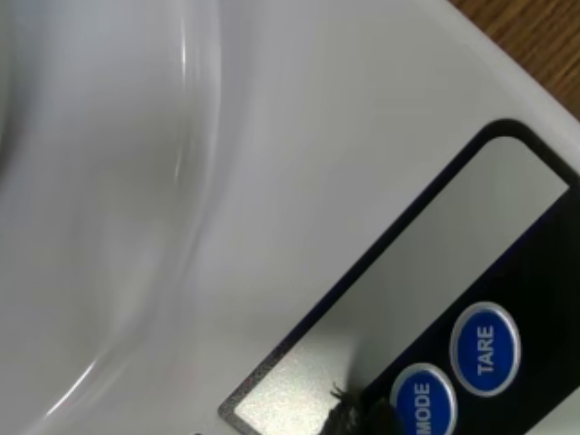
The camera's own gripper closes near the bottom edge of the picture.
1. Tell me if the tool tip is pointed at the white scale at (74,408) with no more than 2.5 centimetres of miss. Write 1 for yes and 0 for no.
0
